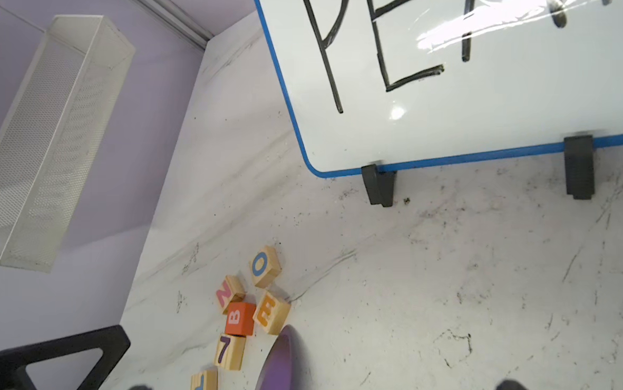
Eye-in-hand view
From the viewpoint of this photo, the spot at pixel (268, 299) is 34.7 cm away.
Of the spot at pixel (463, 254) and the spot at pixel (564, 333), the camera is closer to the spot at pixel (564, 333).
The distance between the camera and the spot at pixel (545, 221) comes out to 22.1 cm.
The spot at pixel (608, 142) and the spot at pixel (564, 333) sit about 10.4 cm from each other.
